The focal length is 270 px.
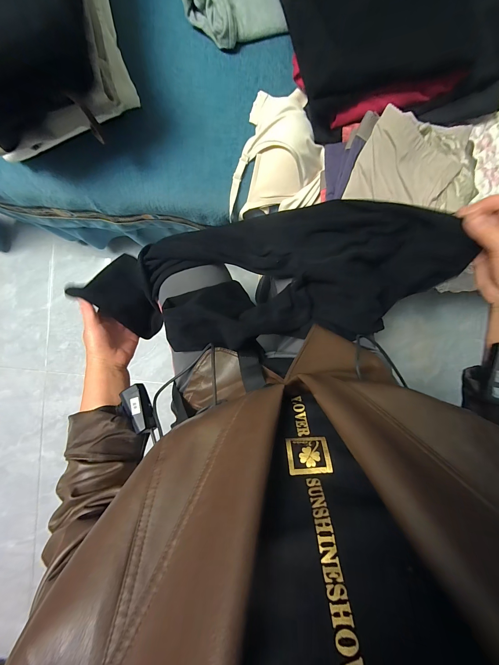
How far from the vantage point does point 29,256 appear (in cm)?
87.0

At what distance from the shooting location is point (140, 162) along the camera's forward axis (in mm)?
475

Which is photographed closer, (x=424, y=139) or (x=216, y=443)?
(x=216, y=443)

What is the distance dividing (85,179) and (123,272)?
19.5 cm

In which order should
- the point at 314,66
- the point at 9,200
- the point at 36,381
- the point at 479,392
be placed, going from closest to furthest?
the point at 479,392 → the point at 314,66 → the point at 9,200 → the point at 36,381

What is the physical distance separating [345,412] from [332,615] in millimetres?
110

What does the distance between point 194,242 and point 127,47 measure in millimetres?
359

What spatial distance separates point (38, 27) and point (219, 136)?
0.249 m

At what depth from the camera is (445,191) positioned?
411 millimetres

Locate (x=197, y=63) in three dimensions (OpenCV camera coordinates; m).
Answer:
(-0.088, -0.457, 0.453)

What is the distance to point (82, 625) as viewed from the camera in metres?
0.143

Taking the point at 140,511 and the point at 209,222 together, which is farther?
the point at 209,222

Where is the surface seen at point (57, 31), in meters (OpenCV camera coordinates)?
(-0.214, -0.337, 0.298)

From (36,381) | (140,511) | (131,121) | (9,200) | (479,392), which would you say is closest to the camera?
(140,511)

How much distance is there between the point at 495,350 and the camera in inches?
11.92

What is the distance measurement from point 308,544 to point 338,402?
3.76 inches

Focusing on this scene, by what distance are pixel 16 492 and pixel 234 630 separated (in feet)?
3.780

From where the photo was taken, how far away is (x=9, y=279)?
865 millimetres

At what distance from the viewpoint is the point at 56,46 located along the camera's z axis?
305 mm

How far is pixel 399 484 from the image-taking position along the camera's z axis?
0.503 feet

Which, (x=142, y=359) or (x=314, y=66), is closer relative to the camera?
(x=314, y=66)

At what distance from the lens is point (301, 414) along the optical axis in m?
0.240

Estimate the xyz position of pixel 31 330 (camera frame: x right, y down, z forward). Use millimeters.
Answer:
(-704, -6, 862)
